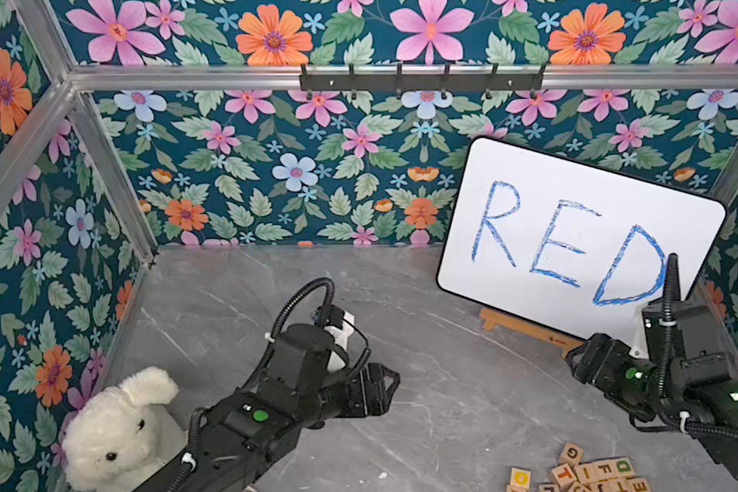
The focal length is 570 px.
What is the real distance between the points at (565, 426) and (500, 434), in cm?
11.5
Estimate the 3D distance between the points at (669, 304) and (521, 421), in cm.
44.9
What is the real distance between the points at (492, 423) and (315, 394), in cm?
40.8
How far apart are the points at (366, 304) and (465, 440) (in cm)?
33.7
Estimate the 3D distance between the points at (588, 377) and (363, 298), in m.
0.550
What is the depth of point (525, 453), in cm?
93.8
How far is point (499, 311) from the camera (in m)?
1.052
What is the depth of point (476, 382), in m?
1.021
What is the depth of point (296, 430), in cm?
61.8
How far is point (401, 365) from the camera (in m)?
1.058
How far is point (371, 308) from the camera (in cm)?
112.4
